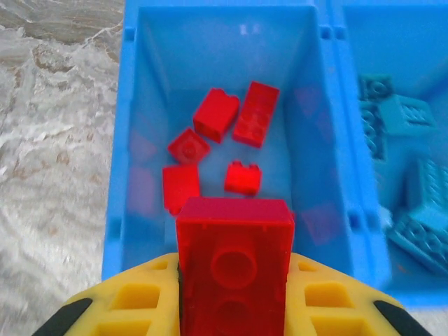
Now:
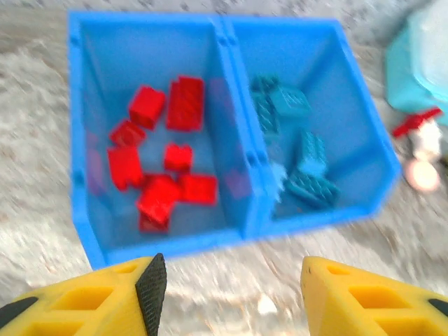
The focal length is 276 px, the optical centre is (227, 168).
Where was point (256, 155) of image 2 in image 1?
[363, 215]
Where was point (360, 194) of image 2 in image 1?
out of view
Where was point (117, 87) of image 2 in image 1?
[182, 87]
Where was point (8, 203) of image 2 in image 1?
[59, 215]
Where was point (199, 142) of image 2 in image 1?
[274, 161]
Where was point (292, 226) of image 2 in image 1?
hidden
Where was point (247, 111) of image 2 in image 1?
[355, 143]
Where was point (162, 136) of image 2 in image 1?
[228, 150]
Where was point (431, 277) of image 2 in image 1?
out of view
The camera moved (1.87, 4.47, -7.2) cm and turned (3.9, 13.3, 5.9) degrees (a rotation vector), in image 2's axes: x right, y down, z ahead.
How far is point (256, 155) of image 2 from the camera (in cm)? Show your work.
Match in image 1: (363, 215)
Lens distortion: small
Corrected for the turn = (363, 215) rotated by (-3.9, -13.3, -5.9) degrees = (296, 220)
Shift in y = 220 - 155 = 65 px
Pixels from centre = 220 - 168 = 52 px
Depth = (focal length × move down - pixels from centre × move ahead) / shift = (276 × 4.47 - 52 × (-7.2)) / 65 = (1233.72 - (-374.4)) / 65 = 1608.12 / 65 = 24.7 cm
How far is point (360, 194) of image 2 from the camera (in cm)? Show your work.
Match in image 1: out of view, so can't triangulate
Depth by eye ≈ 32.0 cm
